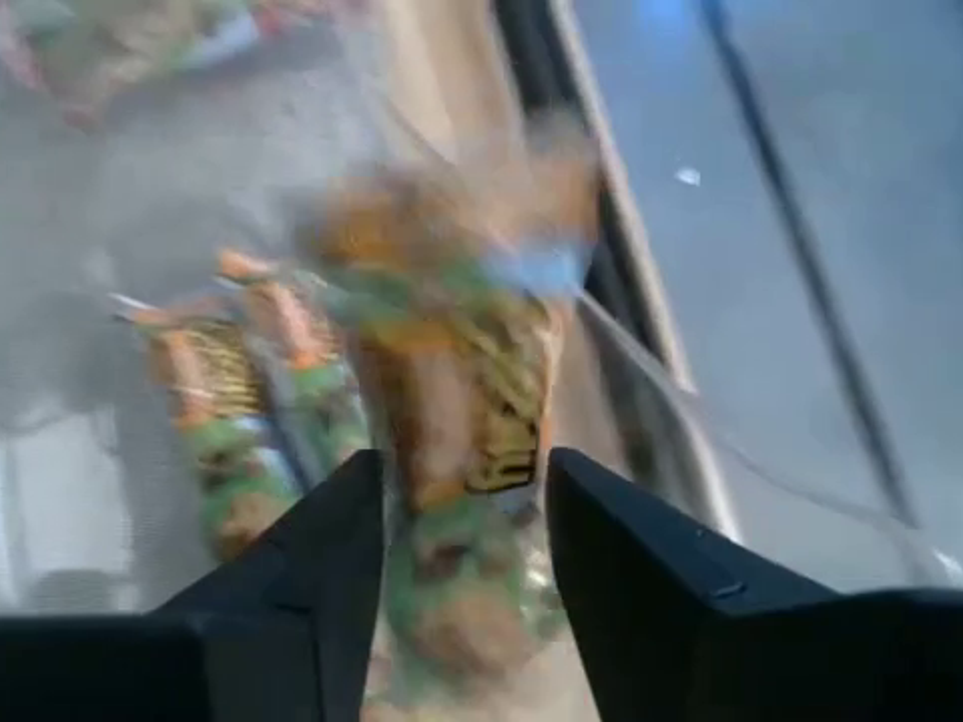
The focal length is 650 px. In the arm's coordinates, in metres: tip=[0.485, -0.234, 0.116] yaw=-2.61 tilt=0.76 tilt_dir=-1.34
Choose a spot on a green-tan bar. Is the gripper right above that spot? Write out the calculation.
Green-tan bar: pixel (464, 452)
Where the gripper would land: (431, 492)
Error right in the image ≈ 0.005 m
Error up in the image ≈ 0.007 m
Image right, in the arm's axes = (cos(yaw), sin(yaw)) = (cos(-2.61), sin(-2.61)) = (-0.862, -0.507)
Image up, in the arm's axes = (-sin(yaw), cos(yaw)) = (0.507, -0.862)
Move = error right * image right + error up * image up = 0.005 * (-0.862, -0.507) + 0.007 * (0.507, -0.862) = (-0.001, -0.009) m
New position = tip + move = (0.485, -0.234) + (-0.001, -0.009) = (0.484, -0.243) m
Distance to move = sqrt((-0.001)^2 + (-0.009)^2) = 0.009 m
Lined up (within 0.02 m)? 0.009 < 0.02, so yes
